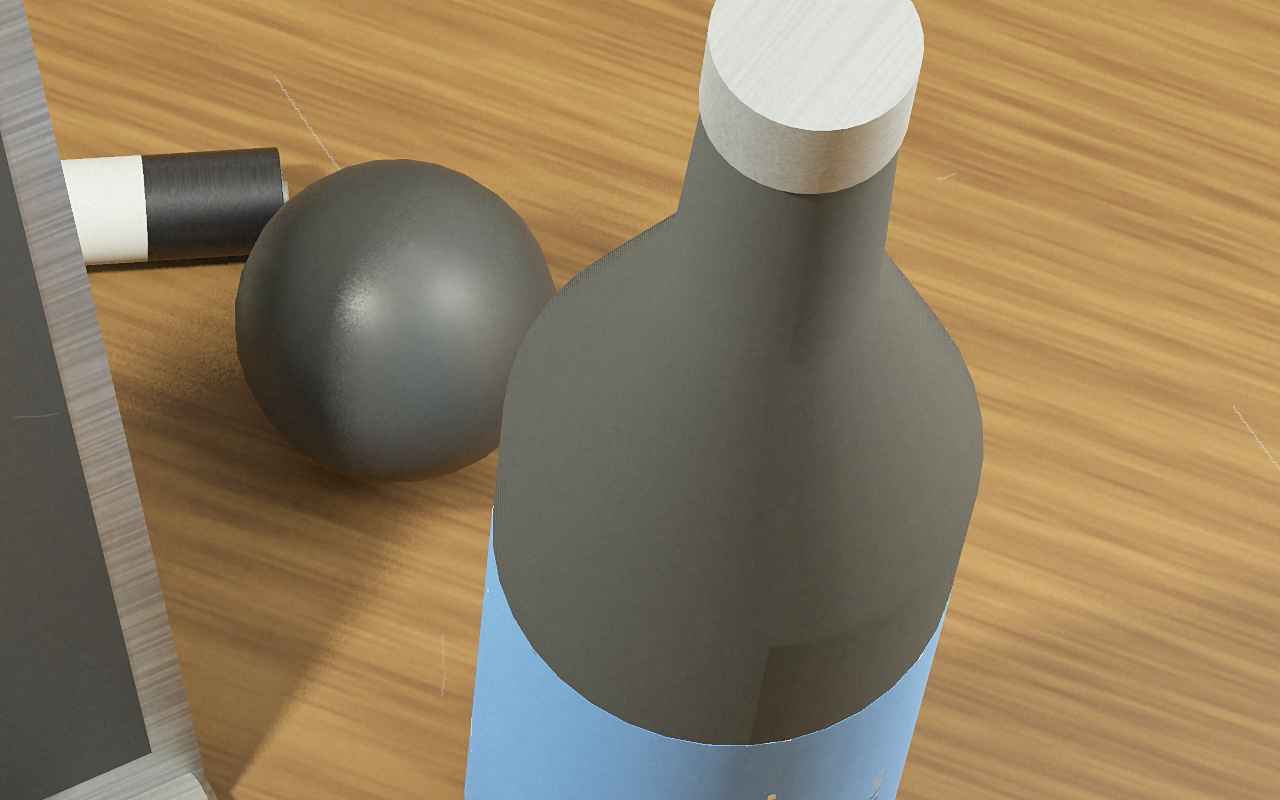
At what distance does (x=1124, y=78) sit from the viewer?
109.6 centimetres

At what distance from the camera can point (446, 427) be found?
1000 millimetres

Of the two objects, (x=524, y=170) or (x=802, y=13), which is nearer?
(x=802, y=13)

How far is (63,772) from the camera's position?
3.208 ft

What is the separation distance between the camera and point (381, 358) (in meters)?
0.991

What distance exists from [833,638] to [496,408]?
0.192 metres

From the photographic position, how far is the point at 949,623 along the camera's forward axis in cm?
103.3

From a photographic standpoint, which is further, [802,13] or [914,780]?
[914,780]

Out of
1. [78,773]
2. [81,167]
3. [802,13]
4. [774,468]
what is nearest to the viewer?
[802,13]

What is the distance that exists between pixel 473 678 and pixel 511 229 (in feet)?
0.285

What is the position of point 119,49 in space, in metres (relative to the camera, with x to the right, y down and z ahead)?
(-0.106, -0.071, 1.082)

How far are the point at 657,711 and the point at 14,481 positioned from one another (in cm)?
14.7

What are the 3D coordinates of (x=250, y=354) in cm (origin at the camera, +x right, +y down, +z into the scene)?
(-7.4, -0.9, 100.7)

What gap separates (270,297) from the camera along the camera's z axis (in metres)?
1.000

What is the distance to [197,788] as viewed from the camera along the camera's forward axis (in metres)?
0.992

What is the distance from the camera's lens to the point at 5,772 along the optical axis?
97.1 cm

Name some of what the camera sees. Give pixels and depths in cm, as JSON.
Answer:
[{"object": "ball", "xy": [389, 318], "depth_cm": 99.0}, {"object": "bottle", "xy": [735, 458], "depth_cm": 79.8}]

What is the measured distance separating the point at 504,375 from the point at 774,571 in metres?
0.198
